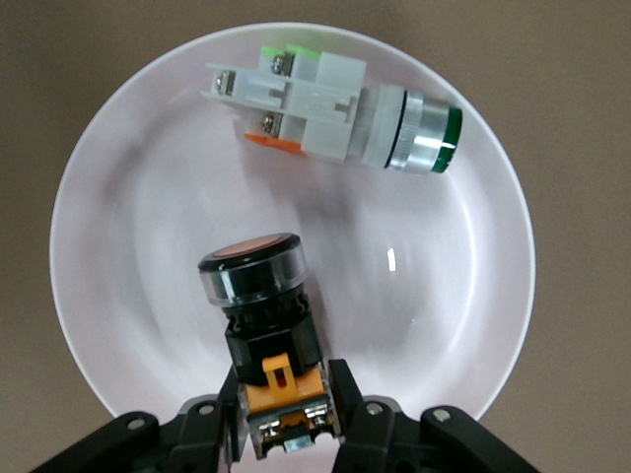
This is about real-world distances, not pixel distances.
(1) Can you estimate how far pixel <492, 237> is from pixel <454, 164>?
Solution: around 0.032 metres
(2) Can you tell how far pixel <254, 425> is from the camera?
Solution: around 0.119 metres
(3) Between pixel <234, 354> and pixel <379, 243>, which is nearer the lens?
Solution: pixel <234, 354>
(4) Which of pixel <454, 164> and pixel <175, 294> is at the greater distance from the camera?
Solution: pixel <175, 294>
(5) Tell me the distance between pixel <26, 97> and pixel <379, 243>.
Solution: around 0.160 metres
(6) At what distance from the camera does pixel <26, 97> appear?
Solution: around 0.159 metres
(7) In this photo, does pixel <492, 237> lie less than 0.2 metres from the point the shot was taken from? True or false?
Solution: true
